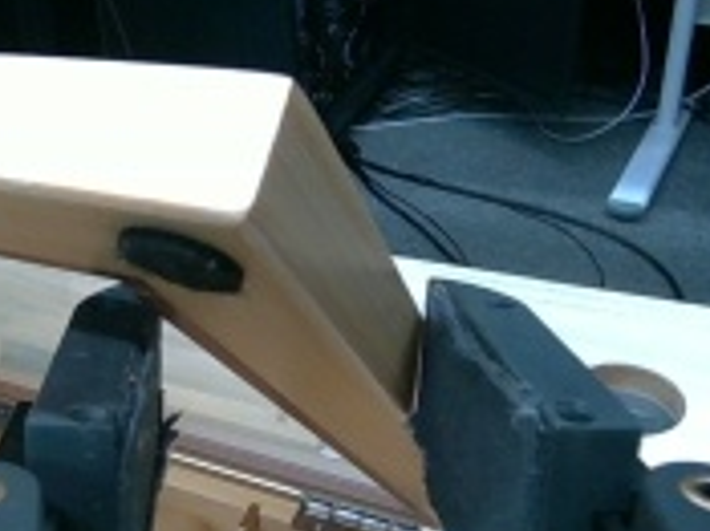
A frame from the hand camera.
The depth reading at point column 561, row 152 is 209 centimeters.
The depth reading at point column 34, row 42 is 156 centimeters.
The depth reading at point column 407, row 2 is 232 centimeters.
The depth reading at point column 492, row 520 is 8 centimeters.
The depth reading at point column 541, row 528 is 8 centimeters.
